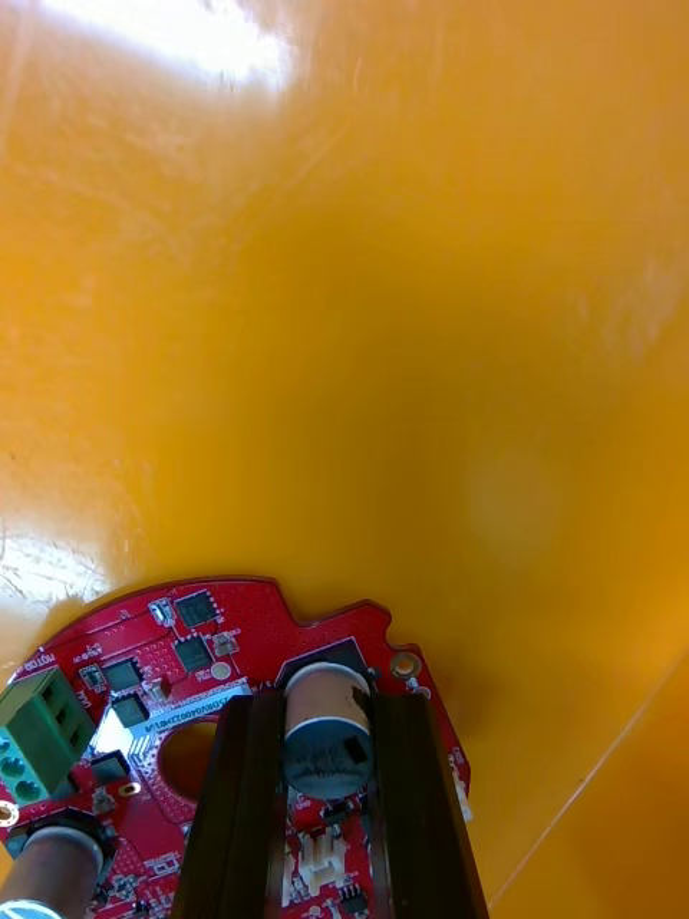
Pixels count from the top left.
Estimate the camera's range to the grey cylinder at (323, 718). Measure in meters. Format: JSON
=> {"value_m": 0.090}
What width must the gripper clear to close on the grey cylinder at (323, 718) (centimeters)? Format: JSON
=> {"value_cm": 1.4}
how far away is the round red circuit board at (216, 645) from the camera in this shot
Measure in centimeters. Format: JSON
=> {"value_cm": 10.2}
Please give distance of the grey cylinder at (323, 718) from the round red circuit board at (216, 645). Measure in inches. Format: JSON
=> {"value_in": 0.9}
